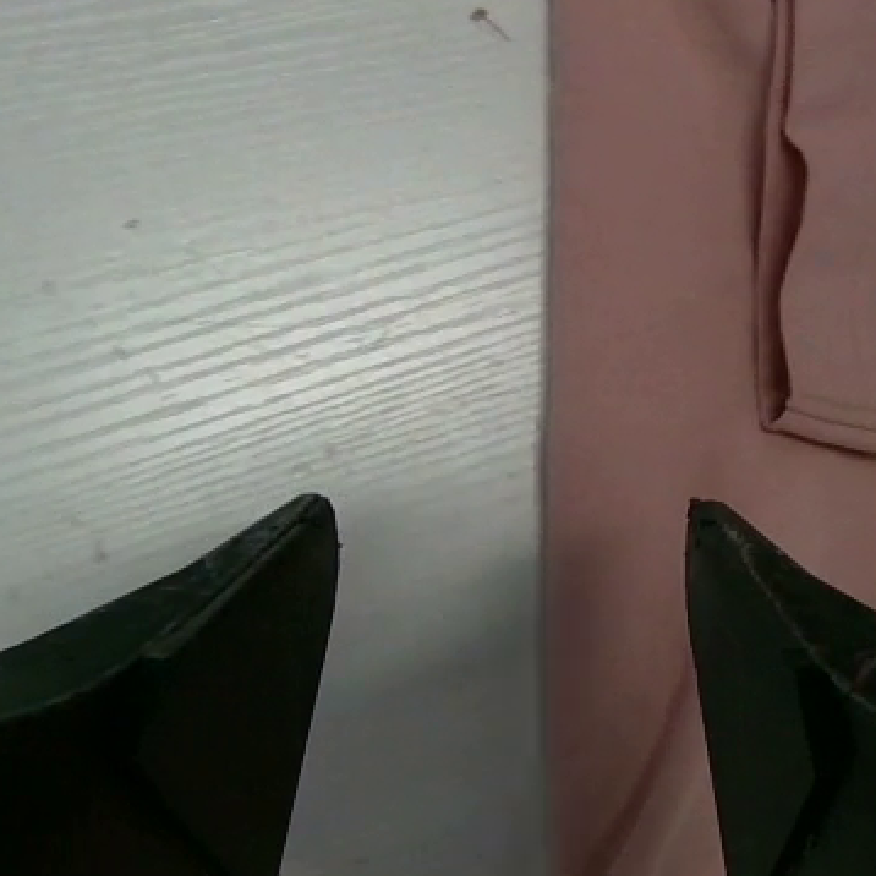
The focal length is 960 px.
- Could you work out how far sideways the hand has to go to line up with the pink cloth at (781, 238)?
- Right: 5.7 centimetres.
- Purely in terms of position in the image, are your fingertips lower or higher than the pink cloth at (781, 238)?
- Lower.
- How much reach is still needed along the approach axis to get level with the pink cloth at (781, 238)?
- 8.2 centimetres.
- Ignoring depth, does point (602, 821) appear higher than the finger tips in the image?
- No.
